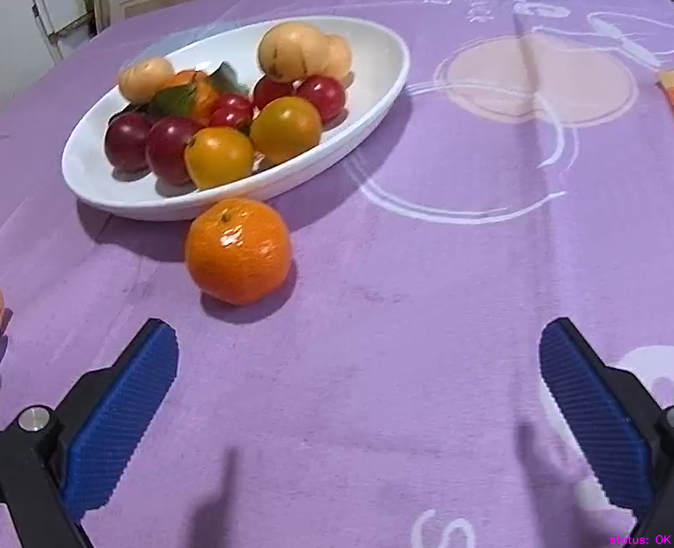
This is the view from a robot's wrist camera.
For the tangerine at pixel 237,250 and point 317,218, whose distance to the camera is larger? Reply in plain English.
Between the tangerine at pixel 237,250 and point 317,218, the object deeper in the scene is point 317,218.
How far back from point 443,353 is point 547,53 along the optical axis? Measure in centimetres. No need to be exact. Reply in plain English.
Relative to the camera, point 547,53 is deeper than point 443,353 by 14 cm.
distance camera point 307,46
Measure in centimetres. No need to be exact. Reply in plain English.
From where the picture was taken, point 307,46 is about 25 cm away.
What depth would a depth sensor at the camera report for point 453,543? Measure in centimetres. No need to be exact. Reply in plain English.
The camera's distance to point 453,543 comes out to 13 cm.
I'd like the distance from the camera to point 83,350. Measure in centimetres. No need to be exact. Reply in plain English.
Looking through the camera, point 83,350 is about 21 cm away.
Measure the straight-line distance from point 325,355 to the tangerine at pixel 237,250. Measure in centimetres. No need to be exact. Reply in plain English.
From point 325,355 to the tangerine at pixel 237,250 it is 6 cm.
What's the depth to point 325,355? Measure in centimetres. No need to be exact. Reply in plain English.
The range from the camera to point 325,355 is 18 cm.
